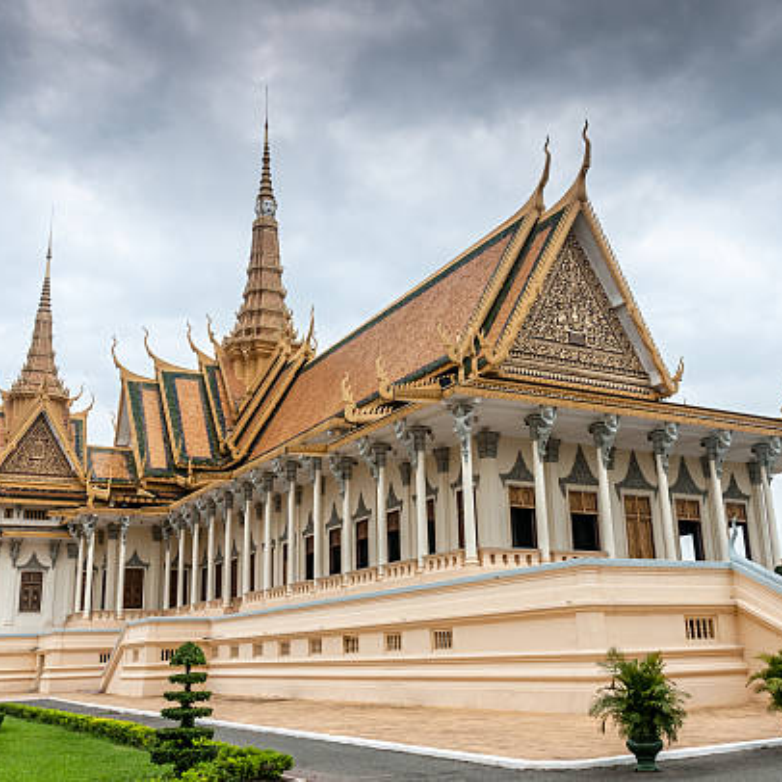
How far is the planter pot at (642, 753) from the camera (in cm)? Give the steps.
Endpoints: (625, 743), (663, 743)
True size ≈ 29.0 cm
Apparent size = 663 - 625 = 38 px
Focal length ≈ 910 px
Distance from the camera = focal length × true size / apparent size = 910 × 29.0 / 38 = 694.5 cm
